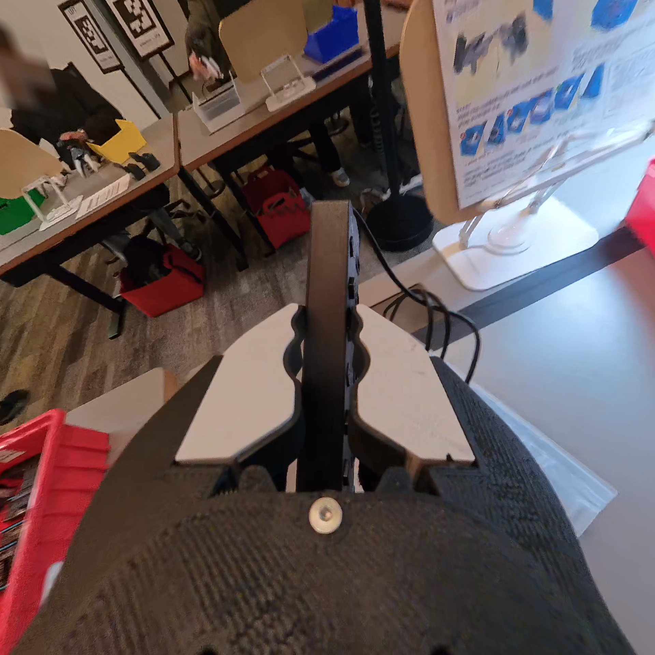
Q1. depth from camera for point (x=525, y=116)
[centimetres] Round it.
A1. Close to 32 centimetres.

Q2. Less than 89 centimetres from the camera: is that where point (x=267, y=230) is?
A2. No.

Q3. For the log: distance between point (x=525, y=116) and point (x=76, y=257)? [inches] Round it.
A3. Straight line: 148 inches.

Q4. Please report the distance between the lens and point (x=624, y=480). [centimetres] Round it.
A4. Somewhere near 31 centimetres.

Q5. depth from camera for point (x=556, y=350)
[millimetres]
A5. About 400 millimetres from the camera.

